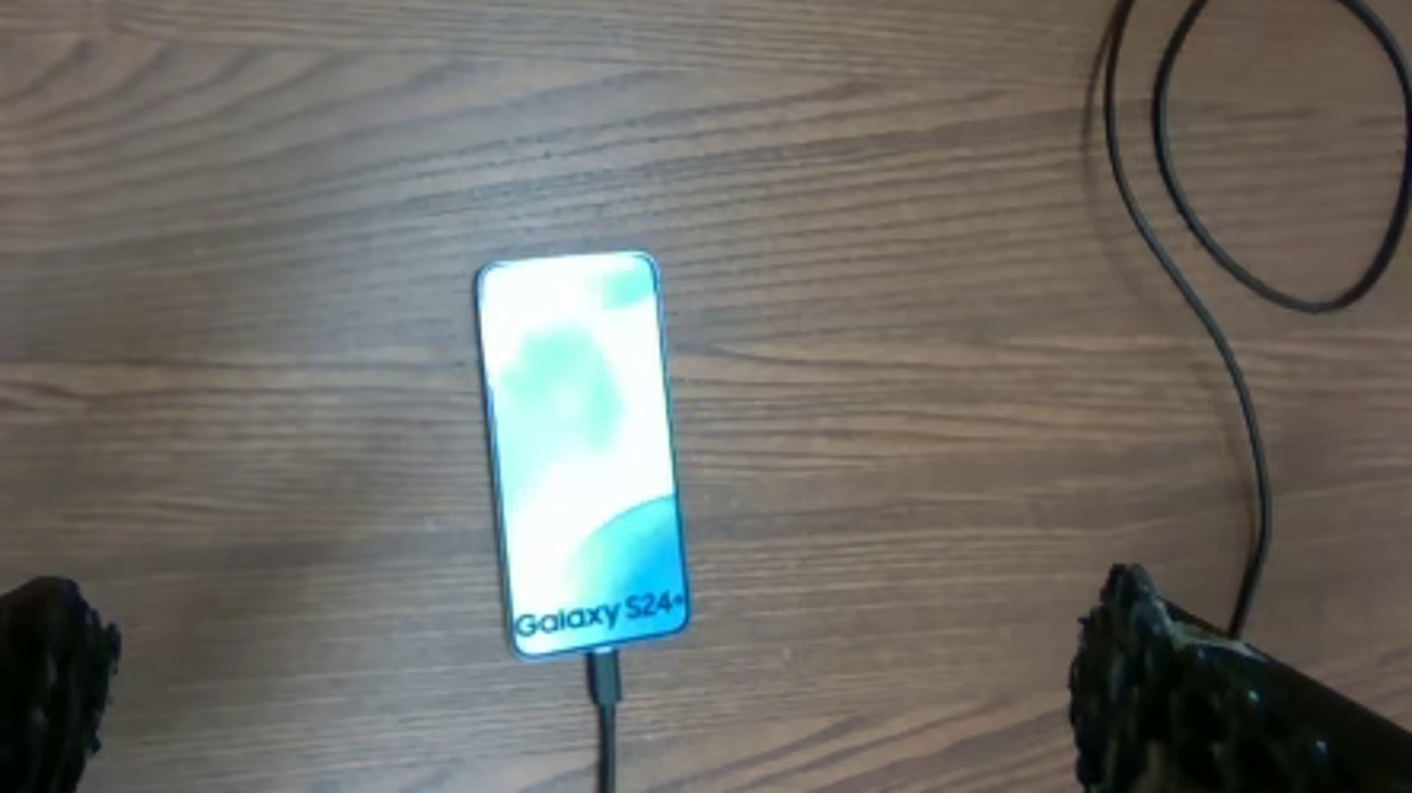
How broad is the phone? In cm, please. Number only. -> 7.5
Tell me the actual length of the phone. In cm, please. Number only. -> 15.7
